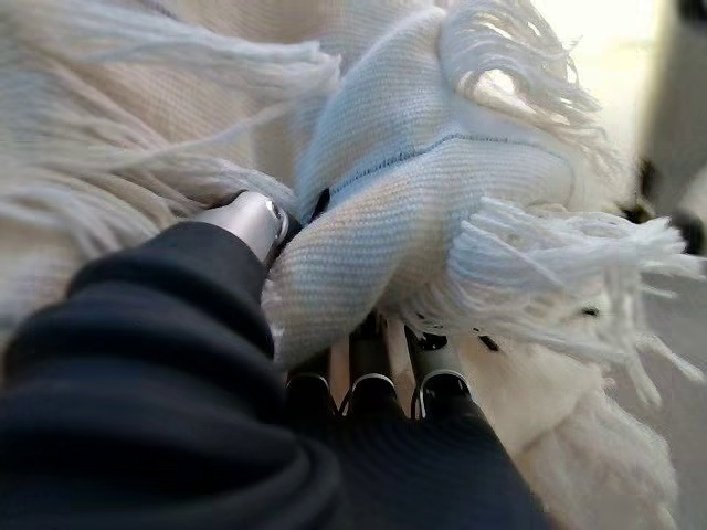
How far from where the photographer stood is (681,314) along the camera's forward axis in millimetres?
389

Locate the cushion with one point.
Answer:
(442, 199)

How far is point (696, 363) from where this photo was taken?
0.352 m

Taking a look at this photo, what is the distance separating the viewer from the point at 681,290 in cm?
40.4

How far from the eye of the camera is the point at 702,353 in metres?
0.356
